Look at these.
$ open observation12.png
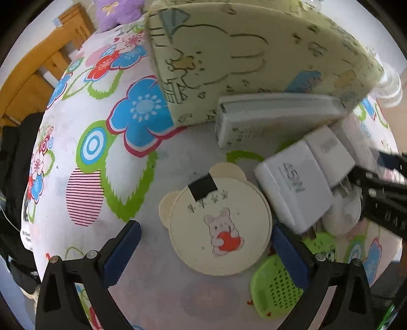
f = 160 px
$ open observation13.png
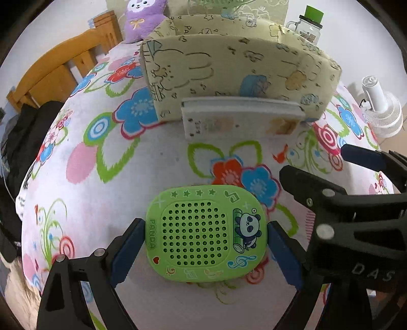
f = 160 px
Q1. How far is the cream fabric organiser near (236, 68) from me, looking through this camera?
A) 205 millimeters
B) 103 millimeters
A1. B

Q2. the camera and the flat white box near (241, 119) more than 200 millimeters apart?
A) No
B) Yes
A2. A

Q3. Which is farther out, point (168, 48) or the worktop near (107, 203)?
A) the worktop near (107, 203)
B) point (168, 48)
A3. A

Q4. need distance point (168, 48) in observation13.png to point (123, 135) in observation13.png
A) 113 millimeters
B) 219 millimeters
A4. A

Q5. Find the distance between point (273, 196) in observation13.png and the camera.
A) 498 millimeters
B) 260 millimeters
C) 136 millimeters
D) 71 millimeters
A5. C

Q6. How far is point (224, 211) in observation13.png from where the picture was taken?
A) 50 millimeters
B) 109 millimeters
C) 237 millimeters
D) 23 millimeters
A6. B

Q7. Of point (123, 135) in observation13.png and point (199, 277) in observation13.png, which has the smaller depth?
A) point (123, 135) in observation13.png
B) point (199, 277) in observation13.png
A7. B

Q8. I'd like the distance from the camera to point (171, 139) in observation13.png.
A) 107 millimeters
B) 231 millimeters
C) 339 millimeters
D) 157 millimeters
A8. D

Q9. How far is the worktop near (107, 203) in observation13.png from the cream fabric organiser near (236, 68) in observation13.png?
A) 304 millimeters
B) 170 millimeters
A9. B

